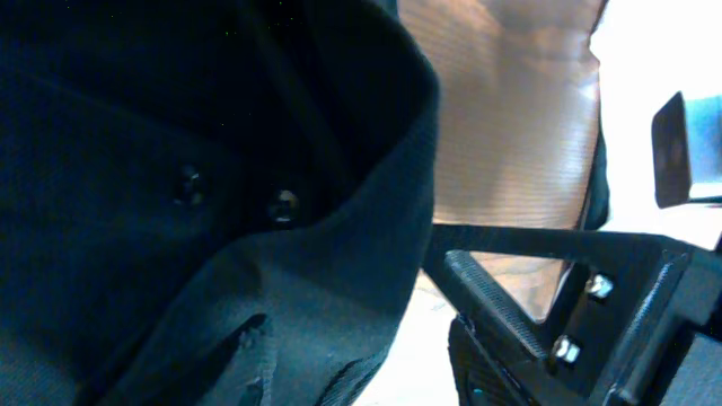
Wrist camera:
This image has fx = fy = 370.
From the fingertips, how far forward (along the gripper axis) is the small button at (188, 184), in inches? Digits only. 2.0
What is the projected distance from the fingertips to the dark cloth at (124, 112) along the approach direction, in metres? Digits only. 0.048
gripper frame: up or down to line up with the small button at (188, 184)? up
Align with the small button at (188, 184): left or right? left
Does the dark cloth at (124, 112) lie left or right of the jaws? left
